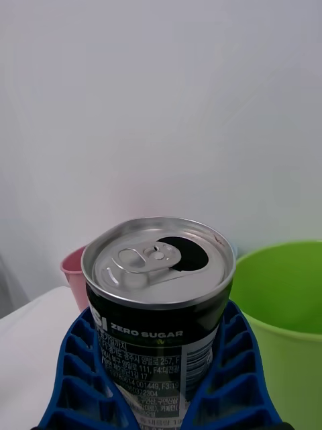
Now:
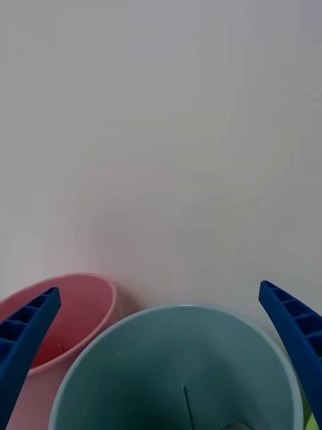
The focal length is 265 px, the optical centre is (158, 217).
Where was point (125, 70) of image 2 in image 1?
[147, 103]
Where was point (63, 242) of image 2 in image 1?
[111, 215]
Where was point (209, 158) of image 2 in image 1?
[194, 146]
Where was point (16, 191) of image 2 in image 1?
[79, 184]
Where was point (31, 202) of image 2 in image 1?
[89, 189]
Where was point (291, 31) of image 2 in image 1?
[223, 82]
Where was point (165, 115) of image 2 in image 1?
[169, 126]
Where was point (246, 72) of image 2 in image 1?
[206, 101]
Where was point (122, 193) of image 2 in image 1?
[148, 173]
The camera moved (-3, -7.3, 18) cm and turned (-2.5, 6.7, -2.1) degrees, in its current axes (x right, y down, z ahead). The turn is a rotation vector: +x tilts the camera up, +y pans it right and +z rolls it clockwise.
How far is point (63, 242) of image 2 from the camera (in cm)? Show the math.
Match in image 1: (111, 215)
Lens distortion: small
Without the rotation = (111, 215) rotated by (2.5, -6.7, 2.1) degrees = (78, 201)
Shift in y = 201 - 242 = -41 px
Pixels from centre = 201 - 217 = -16 px
Depth = (focal length * move down - pixels from centre * move ahead) / shift = (265 * (-7.3) - (-16) * 18) / (-41) = (-1934.5 - (-288)) / (-41) = -1646.5 / (-41) = 40.2 cm
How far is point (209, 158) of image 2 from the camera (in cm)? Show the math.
Match in image 1: (194, 146)
Lens distortion: small
Without the rotation = (194, 146) rotated by (2.5, -6.7, 2.1) degrees = (166, 135)
Shift in x = 166 - 209 = -43 px
Pixels from centre = 166 - 158 = 8 px
Depth = (focal length * move right - pixels from centre * move ahead) / shift = (265 * (-3) - 8 * 18) / (-43) = (-795 - 144) / (-43) = -939 / (-43) = 21.8 cm
